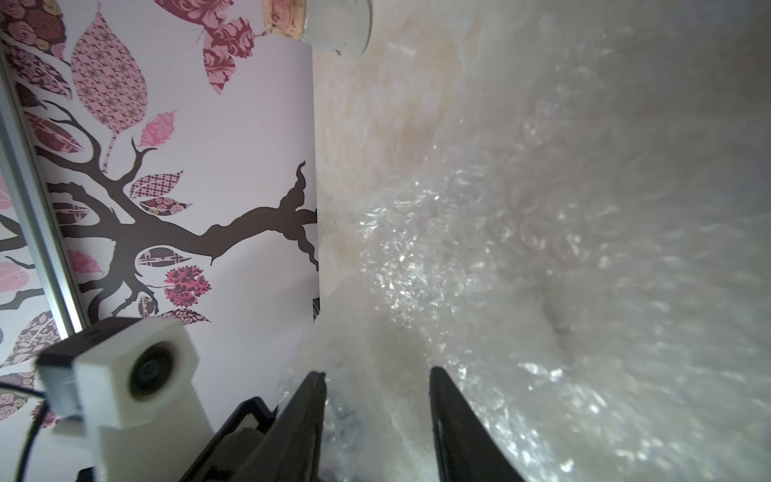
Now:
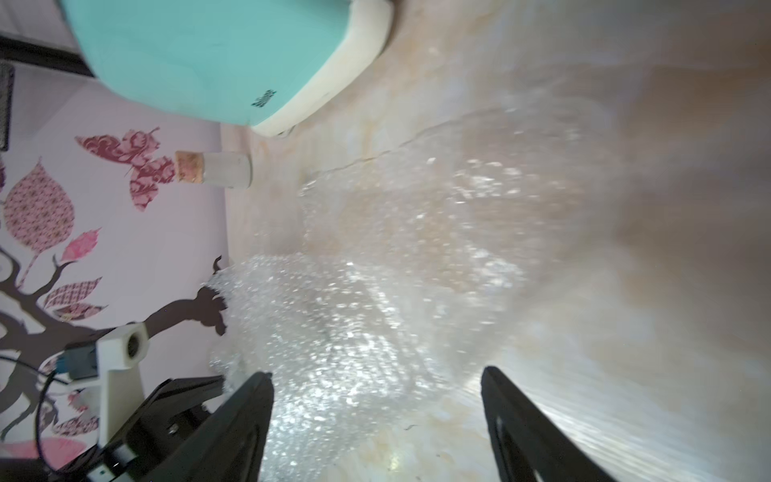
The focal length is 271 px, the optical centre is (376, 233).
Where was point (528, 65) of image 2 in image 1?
out of view
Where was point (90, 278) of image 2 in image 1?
[171, 170]
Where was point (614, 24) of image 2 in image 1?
out of view
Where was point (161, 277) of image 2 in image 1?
[243, 178]
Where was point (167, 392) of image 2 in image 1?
moved
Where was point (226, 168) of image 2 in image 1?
[335, 14]
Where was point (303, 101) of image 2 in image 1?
out of view
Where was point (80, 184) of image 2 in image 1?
[149, 48]
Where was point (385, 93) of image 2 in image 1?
out of view
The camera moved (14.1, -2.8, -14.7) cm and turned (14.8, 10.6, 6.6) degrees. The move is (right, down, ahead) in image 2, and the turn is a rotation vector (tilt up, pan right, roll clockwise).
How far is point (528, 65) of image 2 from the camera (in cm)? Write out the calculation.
Same point in image 1: out of view, so can't triangulate
Depth ~ 14.3 cm
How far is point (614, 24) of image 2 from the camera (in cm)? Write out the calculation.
Same point in image 1: out of view, so can't triangulate
Depth ~ 11.6 cm
